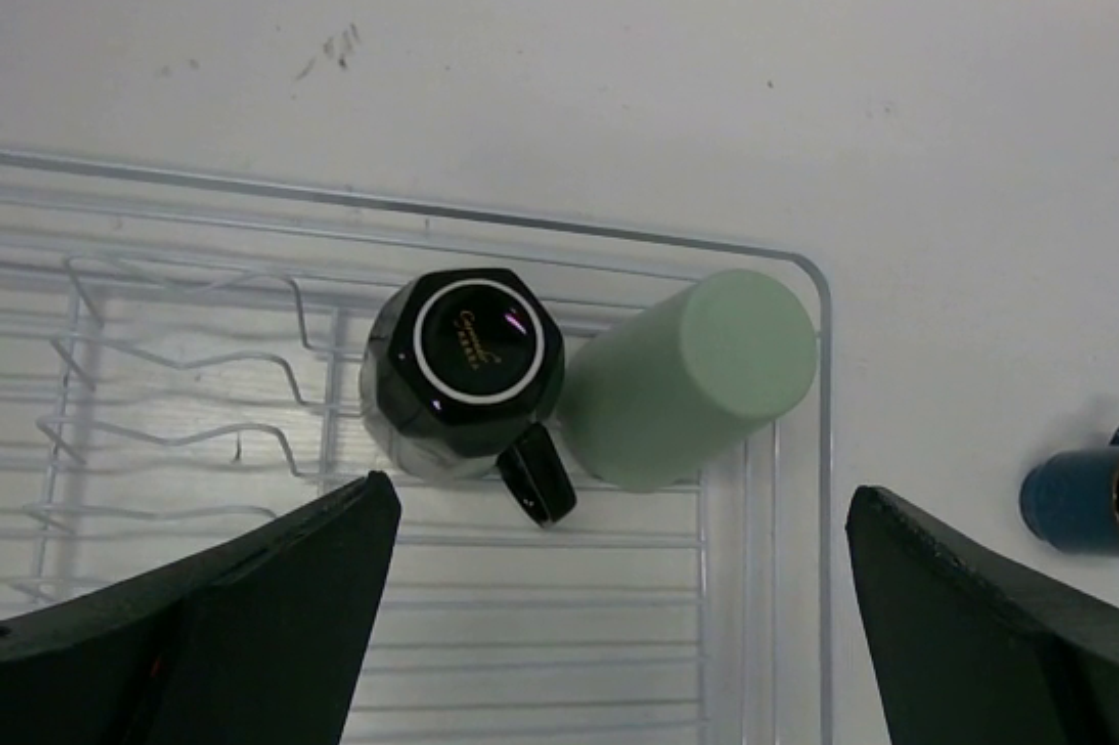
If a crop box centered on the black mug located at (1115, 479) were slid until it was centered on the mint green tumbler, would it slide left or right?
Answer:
left
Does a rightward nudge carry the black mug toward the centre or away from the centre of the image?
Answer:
away from the centre
